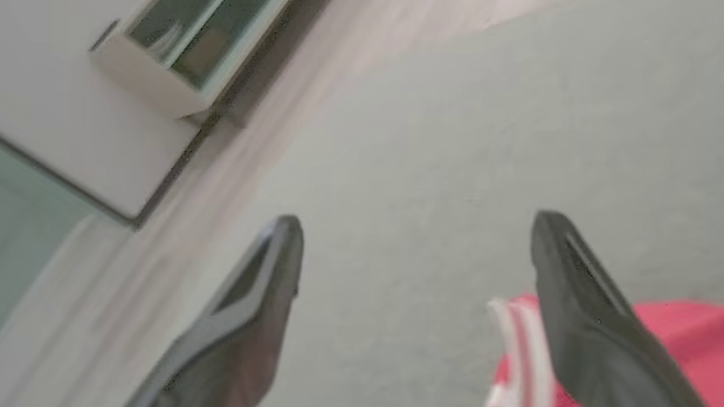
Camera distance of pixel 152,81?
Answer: about 2051 mm
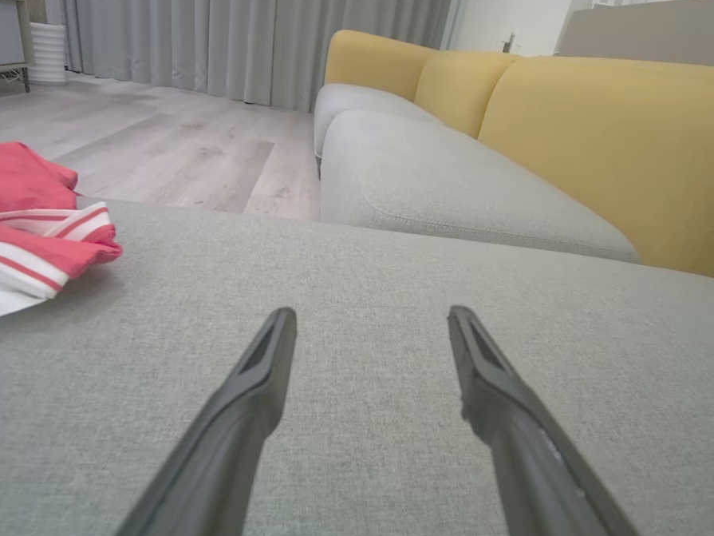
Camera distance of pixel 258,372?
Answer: about 81 mm
